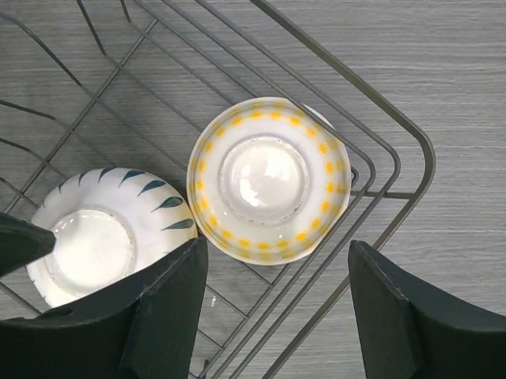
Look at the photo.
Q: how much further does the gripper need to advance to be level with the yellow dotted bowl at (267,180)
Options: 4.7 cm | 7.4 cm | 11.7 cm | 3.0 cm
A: 7.4 cm
